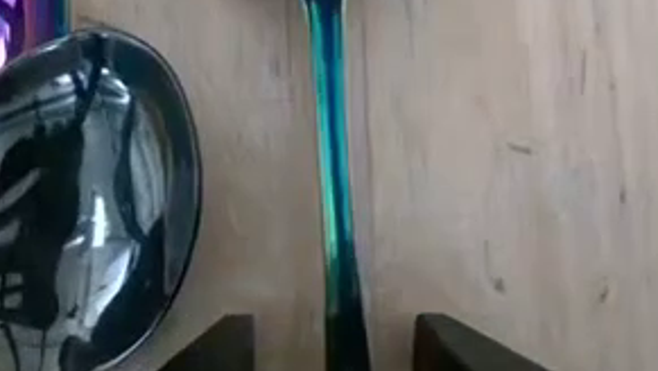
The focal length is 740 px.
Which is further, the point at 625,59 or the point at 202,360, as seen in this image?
the point at 625,59

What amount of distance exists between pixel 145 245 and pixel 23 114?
2.1cm

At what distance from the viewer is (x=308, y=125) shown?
102 millimetres

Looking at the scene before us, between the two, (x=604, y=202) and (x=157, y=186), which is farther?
(x=604, y=202)

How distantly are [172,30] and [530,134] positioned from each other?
0.173 ft

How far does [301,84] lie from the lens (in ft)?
0.33

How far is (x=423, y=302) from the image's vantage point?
0.337 ft

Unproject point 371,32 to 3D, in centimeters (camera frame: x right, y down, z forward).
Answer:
(0.6, -2.1, 10.3)

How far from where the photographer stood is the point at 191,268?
0.323ft

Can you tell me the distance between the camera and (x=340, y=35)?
0.10 metres

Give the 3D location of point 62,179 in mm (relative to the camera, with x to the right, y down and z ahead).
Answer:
(-31, -1, 83)

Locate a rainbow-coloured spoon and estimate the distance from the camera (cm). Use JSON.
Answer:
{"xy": [313, 10], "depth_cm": 9.4}

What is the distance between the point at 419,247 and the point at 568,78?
33mm

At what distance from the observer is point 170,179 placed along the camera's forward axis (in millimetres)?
86

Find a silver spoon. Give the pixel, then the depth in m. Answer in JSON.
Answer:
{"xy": [44, 225], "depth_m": 0.082}

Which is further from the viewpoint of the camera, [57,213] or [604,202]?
[604,202]

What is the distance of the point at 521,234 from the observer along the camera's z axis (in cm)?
10.7

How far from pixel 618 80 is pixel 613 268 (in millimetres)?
27

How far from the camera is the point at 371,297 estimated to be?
0.335ft
